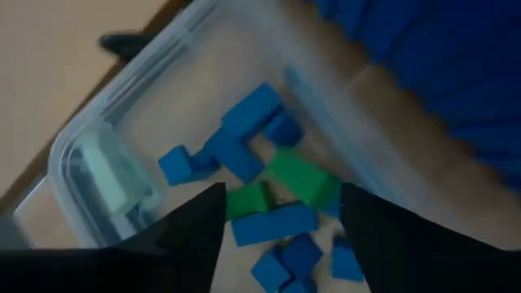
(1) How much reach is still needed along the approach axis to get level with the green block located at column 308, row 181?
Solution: Approximately 0.12 m.
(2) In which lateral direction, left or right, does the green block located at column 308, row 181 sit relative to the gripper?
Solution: For the green block located at column 308, row 181, it's right.
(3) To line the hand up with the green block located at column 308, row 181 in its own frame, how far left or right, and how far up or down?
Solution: The gripper should go 0.03 m right and 0.06 m down.
